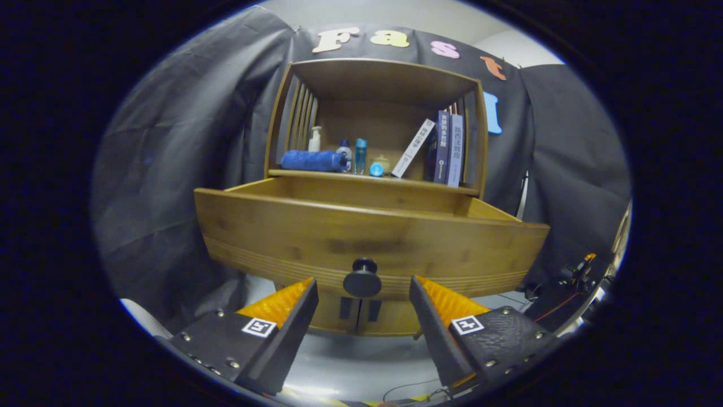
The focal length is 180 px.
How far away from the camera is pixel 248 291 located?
2.156 ft

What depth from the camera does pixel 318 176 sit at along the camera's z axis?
0.41m

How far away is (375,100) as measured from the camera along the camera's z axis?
0.64m

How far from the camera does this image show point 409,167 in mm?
713

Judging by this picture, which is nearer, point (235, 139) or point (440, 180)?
point (440, 180)

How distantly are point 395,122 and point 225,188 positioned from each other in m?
0.81

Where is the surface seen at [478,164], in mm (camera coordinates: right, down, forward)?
(294, -140, 405)

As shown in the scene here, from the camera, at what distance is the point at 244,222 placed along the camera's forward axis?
17.1 cm

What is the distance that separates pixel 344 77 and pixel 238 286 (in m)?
1.05

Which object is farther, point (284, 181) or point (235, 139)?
point (235, 139)

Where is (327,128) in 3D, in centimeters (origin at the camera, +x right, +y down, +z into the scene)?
(-16.2, -40.5, 70.3)

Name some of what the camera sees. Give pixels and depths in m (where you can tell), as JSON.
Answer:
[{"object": "countertop", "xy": [373, 178], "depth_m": 0.411}, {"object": "round black knob", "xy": [362, 277]}, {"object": "drawer", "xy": [367, 240], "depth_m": 0.163}]

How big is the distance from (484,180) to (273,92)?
39.29 inches

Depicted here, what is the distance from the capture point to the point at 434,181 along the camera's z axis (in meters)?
0.53

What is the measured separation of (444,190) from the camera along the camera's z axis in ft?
1.34

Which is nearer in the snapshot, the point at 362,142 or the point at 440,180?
the point at 440,180

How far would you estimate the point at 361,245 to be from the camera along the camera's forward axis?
0.17m

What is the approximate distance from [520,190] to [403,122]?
2.683 feet
